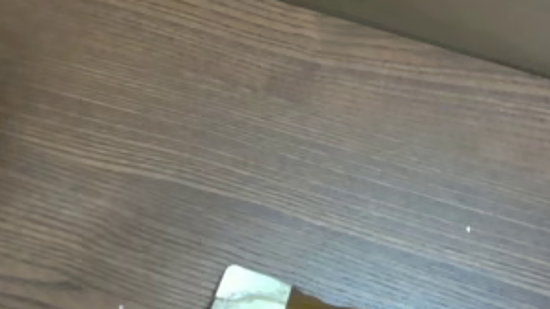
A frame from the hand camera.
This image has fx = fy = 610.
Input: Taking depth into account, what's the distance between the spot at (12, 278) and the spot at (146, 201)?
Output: Best guess: 10.1 centimetres.
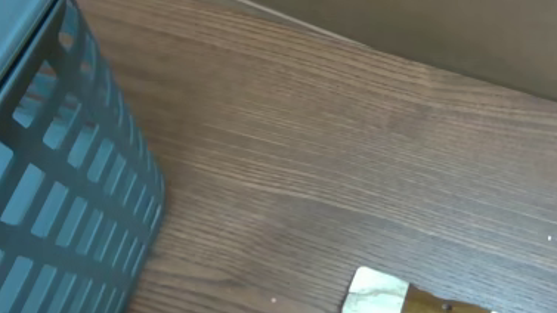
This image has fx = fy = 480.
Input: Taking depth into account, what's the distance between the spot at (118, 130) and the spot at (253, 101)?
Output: Best guess: 20.3 centimetres.
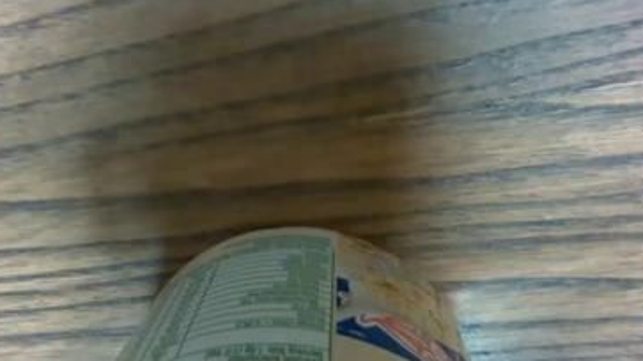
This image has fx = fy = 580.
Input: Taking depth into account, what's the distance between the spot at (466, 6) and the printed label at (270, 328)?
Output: Best guess: 6.6 centimetres.
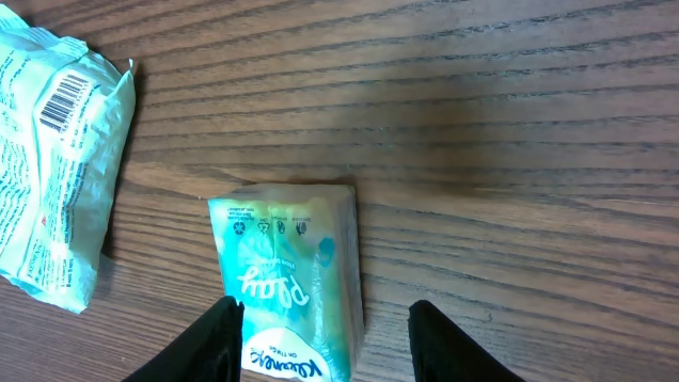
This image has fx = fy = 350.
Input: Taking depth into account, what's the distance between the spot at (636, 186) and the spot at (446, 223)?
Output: Best guess: 6.0 centimetres.
